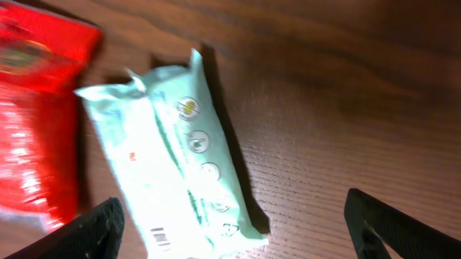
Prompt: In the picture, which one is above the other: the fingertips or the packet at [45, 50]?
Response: the packet at [45, 50]

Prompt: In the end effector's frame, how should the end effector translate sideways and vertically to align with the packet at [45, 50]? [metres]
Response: left: 0.115, then up: 0.056

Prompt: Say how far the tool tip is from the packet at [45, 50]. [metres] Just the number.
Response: 0.151

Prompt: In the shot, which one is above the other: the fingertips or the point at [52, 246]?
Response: the fingertips

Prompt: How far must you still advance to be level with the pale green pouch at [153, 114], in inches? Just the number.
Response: 1.9

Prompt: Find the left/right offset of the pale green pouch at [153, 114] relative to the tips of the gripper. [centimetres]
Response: left: 4.2

